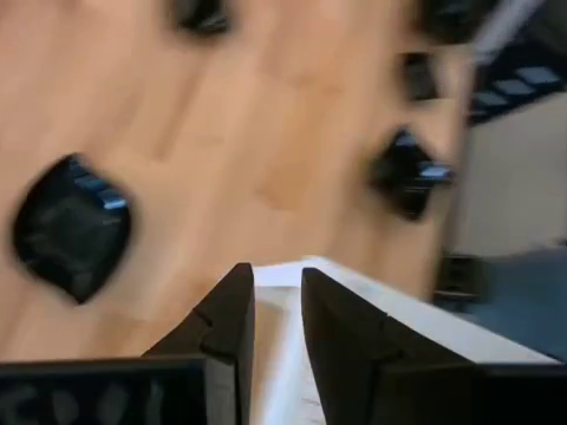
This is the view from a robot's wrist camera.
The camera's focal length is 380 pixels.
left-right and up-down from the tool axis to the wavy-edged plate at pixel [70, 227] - left by 6 inches / down by 2 inches
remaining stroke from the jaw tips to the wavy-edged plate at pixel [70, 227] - 7 inches
